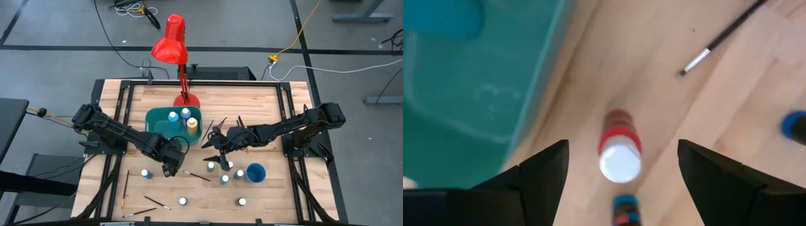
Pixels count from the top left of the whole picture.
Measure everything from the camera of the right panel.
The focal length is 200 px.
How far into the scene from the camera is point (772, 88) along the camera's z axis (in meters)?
0.21

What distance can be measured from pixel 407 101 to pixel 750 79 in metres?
0.37

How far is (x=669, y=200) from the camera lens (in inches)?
9.75

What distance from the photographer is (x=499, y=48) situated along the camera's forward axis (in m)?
0.21

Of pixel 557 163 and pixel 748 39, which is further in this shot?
pixel 748 39

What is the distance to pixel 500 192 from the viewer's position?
0.181 ft

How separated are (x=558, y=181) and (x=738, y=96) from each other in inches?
8.31

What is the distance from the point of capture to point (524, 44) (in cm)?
21.1

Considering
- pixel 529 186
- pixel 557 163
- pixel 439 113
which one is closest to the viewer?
pixel 529 186

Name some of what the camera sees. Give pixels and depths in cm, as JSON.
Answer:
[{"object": "red bottle", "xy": [620, 147], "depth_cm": 13.1}]

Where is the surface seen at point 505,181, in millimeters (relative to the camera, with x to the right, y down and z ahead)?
(-32, 21, 64)

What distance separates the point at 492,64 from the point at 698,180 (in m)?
0.22

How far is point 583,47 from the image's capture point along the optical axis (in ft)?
0.69

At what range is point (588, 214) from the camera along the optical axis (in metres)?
0.26

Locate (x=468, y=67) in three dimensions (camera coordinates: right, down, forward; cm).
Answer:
(-14.9, -5.1, 21.8)

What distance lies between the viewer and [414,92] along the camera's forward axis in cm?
22.6

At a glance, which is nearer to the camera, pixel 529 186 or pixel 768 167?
pixel 529 186

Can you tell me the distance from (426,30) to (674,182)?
0.925 ft
